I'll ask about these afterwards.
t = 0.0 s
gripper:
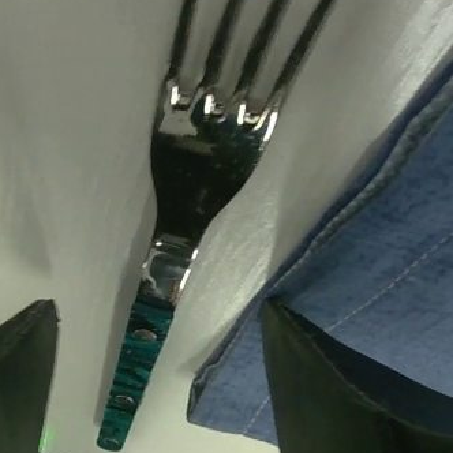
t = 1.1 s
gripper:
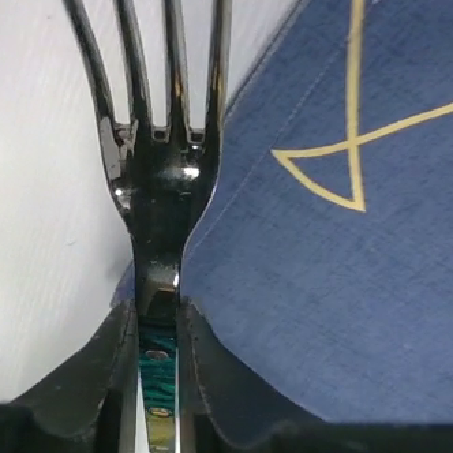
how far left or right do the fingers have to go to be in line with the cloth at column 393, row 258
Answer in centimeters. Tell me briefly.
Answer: 11 centimetres right or so.
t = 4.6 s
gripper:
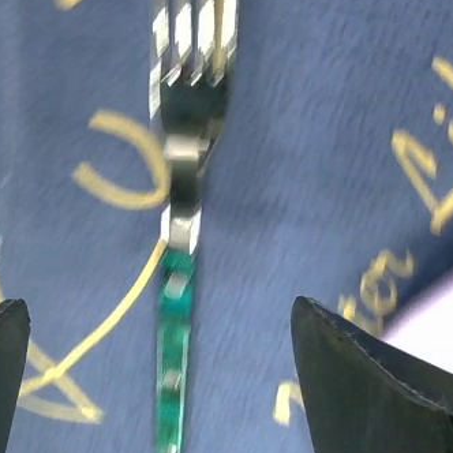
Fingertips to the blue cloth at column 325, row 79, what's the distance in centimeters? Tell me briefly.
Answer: Looks like 8 centimetres.
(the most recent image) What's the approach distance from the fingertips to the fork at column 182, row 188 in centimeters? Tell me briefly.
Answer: 5 centimetres in the pointing direction.
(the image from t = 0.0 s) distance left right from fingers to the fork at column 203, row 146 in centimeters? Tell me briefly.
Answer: It comes to 1 centimetre right.
